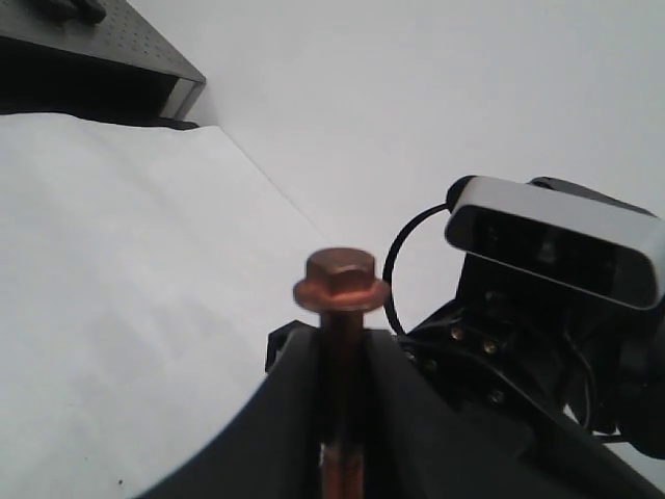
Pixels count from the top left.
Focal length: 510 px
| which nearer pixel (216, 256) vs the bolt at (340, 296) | The bolt at (340, 296) |
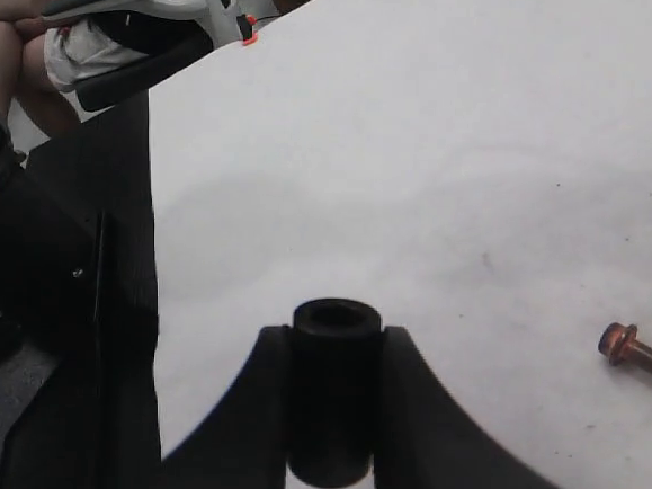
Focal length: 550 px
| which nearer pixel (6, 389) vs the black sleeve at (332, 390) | The black sleeve at (332, 390) |
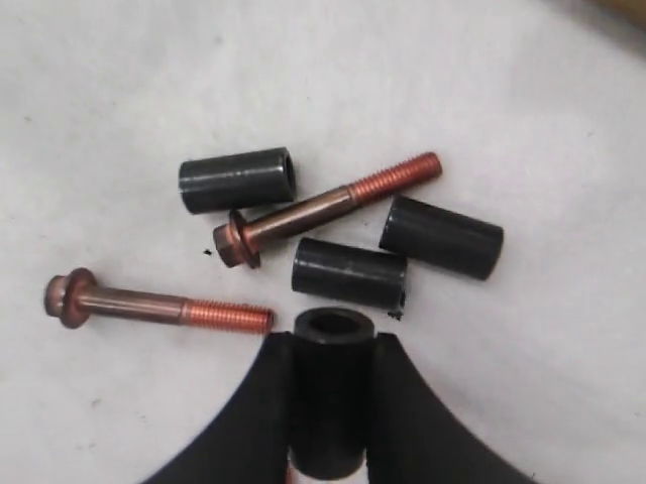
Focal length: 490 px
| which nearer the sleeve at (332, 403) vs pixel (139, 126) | The sleeve at (332, 403) |
